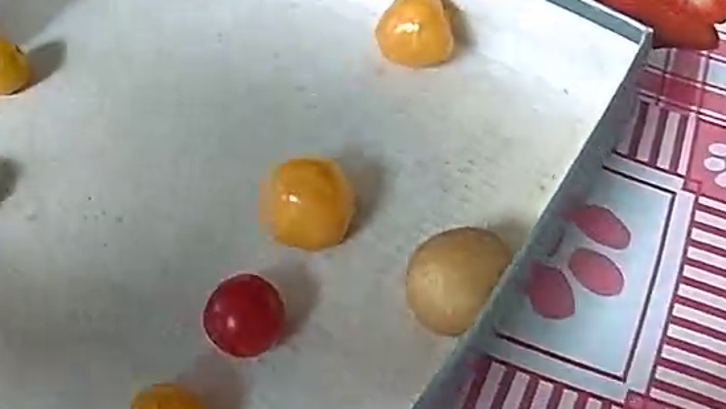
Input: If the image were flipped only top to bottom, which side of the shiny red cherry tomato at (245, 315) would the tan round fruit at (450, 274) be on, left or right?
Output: right
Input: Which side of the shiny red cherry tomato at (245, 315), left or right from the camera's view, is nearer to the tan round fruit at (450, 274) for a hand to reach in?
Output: right
